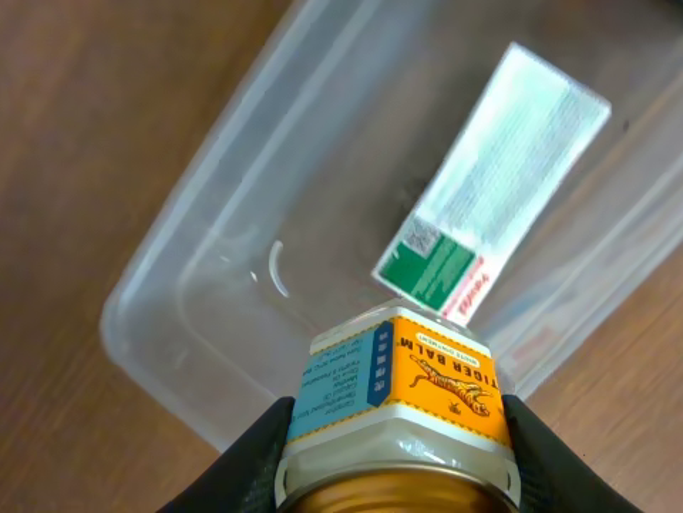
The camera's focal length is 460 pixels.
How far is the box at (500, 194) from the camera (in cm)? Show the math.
True span ≈ 4.8 cm
Edges: (444, 160), (537, 216)
Span in the image = √((537 − 444)² + (216 − 160)²) = 109 px
Depth = focal length × true span ÷ span in the image = 460 × 4.8 ÷ 109 = 20.3 cm
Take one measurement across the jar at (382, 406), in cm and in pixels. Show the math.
True span ≈ 3.8 cm
Edges: (293, 406), (504, 406)
Span in the image = 504 − 293 = 211 px
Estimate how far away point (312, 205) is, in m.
0.251
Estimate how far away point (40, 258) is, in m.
0.279
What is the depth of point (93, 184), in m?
0.266
